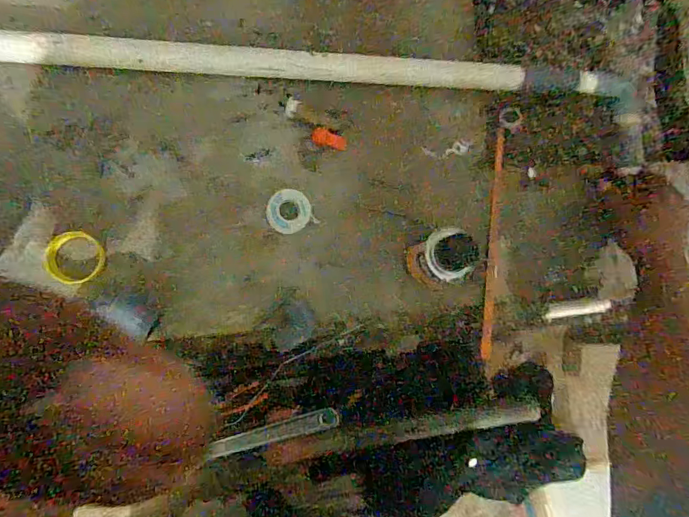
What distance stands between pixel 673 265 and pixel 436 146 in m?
0.334

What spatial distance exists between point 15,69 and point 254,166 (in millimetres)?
295

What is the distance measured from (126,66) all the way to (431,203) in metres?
0.415

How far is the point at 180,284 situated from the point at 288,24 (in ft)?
1.221

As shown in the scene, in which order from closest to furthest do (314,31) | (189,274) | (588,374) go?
(189,274)
(314,31)
(588,374)

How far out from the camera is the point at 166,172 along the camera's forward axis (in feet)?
1.713

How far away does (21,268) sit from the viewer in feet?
1.545

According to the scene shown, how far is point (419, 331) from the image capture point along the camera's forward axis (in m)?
0.574

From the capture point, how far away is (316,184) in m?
0.549

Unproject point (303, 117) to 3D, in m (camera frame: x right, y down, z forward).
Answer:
(-0.053, -0.178, 0.541)

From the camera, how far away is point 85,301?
455 mm

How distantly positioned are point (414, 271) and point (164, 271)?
0.316m

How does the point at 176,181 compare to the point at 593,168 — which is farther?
the point at 593,168

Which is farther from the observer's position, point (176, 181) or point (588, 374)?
point (588, 374)

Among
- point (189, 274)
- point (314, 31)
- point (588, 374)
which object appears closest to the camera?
point (189, 274)

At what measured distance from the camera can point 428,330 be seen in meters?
0.575

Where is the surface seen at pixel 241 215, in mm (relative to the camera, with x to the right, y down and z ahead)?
(-131, -55, 538)

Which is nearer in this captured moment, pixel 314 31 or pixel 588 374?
pixel 314 31

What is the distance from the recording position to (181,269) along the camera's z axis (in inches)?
20.09

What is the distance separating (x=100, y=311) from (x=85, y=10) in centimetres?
37.9

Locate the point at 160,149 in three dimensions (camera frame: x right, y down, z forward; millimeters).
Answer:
(-228, -135, 521)

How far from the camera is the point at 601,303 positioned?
0.635m

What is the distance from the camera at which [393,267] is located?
22.35 inches
